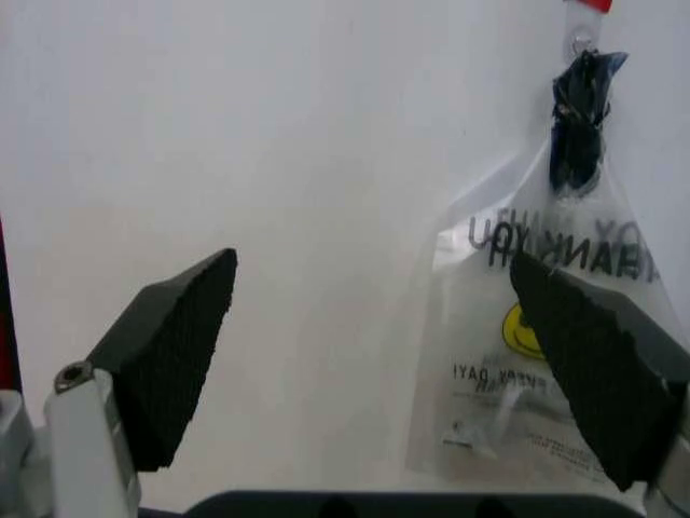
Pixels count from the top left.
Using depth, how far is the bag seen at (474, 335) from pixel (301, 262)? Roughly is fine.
24 cm.
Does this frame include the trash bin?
No.
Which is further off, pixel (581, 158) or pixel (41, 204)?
Pixel (41, 204).
